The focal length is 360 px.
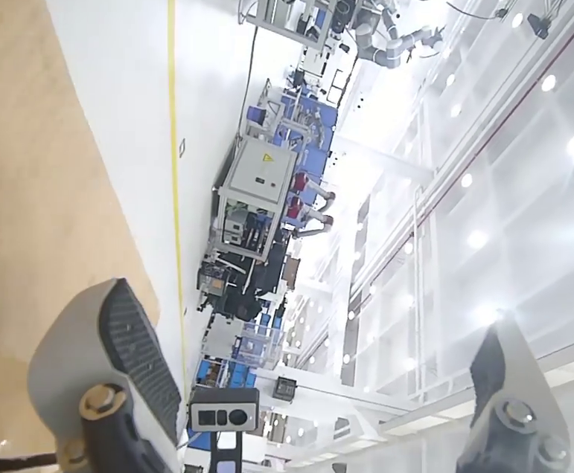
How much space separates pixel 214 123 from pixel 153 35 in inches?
73.77

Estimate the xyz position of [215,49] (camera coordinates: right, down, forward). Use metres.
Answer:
(-0.588, -1.548, 3.261)

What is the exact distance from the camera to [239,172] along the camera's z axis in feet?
15.962

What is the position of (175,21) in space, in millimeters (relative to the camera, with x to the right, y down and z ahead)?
(-638, -1233, 2273)

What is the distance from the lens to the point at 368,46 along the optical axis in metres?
3.638

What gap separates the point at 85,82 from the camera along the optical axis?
5.141ft

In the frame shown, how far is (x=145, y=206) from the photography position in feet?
8.616

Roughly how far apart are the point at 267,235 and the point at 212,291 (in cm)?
141.2

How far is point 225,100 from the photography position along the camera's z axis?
4.117 meters

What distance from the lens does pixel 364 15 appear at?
12.509 ft

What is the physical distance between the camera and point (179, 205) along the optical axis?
3.443 meters

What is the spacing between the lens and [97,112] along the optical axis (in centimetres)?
172.4

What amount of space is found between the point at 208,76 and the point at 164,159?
94.9 centimetres

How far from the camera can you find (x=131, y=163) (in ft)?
7.285

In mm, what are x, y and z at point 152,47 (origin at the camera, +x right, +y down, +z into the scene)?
(-703, -992, 2081)
